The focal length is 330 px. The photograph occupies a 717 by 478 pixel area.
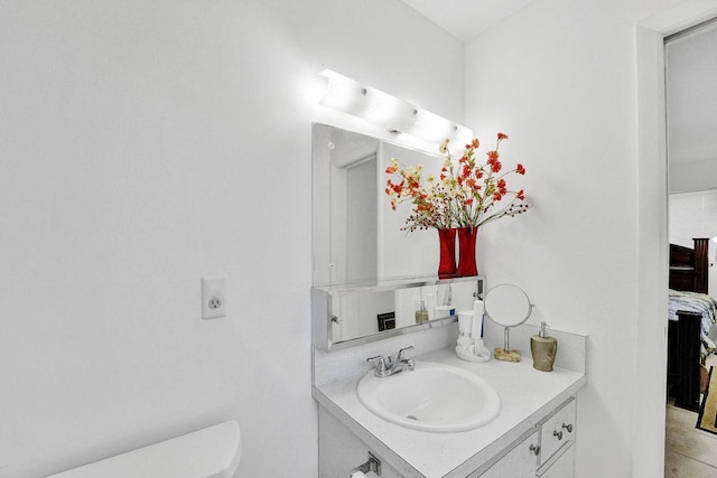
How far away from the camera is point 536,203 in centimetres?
149

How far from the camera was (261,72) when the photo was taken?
110cm

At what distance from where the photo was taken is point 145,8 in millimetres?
901

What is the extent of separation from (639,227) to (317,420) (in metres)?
1.39

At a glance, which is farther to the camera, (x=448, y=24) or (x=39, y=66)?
(x=448, y=24)

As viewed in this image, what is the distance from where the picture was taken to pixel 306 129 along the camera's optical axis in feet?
3.93

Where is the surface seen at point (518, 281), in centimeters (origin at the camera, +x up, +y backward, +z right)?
(-20, -155, 76)

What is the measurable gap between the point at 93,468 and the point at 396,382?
35.4 inches

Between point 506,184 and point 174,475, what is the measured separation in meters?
1.64

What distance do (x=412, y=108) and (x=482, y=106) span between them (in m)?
0.49

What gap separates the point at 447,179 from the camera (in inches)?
58.9

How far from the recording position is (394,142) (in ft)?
4.85

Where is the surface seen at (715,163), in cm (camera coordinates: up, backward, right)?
(27, -118, 128)

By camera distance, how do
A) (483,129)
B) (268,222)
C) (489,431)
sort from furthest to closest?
(483,129) → (268,222) → (489,431)

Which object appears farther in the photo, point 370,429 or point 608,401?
point 608,401

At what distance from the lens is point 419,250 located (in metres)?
1.56

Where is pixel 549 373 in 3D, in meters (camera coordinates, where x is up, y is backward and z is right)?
(-0.54, -1.32, 0.77)

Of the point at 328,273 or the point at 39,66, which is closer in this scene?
the point at 39,66

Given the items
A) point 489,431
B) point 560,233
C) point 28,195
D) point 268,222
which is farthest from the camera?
point 560,233

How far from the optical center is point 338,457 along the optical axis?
1100mm

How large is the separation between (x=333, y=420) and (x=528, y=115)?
1532mm

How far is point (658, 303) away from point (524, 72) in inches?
44.2

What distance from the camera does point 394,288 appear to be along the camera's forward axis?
1.31 metres
